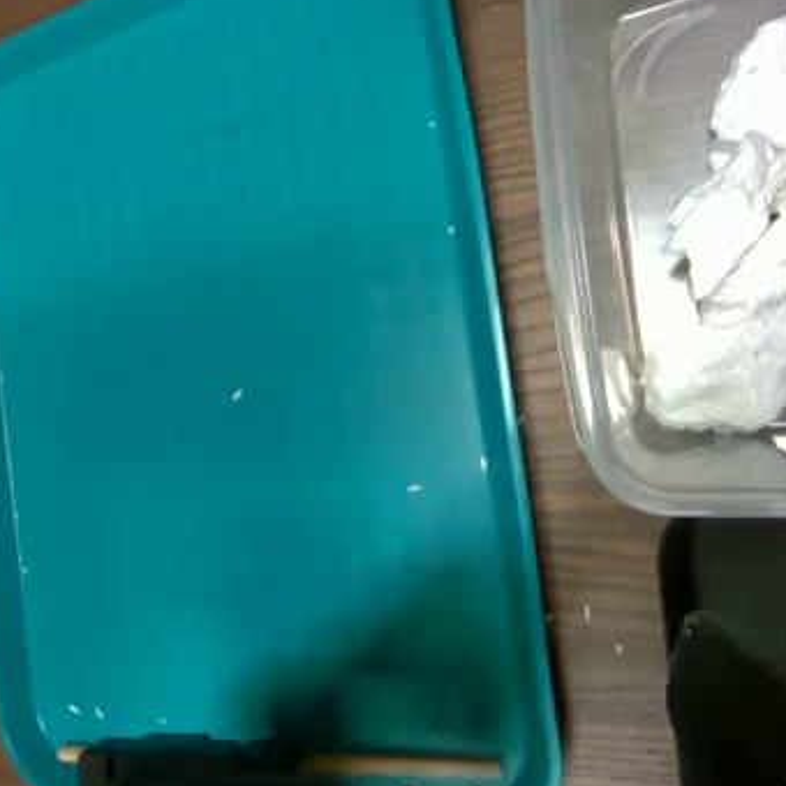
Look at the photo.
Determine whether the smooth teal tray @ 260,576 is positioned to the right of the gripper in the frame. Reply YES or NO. NO.
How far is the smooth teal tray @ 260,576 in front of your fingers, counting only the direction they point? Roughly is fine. Approx. 21 cm.
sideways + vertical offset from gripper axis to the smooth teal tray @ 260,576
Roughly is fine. Left: 2 cm, down: 16 cm.
